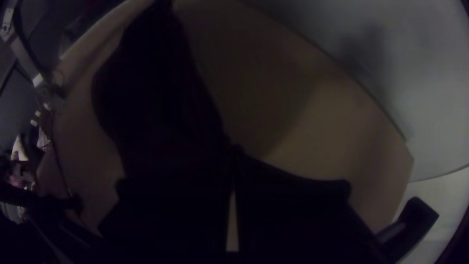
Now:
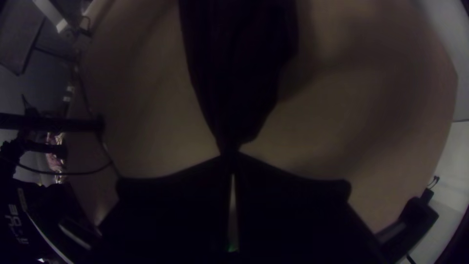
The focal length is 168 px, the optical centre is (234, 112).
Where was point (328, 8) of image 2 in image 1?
[288, 141]
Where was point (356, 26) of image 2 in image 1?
[311, 157]
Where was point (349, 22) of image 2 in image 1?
[304, 155]
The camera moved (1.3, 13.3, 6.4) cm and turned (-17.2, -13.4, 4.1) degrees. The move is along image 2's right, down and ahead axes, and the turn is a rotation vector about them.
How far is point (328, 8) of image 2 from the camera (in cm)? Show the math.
In image 1: (288, 141)
Lens distortion: too large to triangulate
Estimated depth ≈ 20.8 cm
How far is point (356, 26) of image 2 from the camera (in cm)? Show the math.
In image 1: (311, 157)
Lens distortion: too large to triangulate
Estimated depth ≈ 19.5 cm
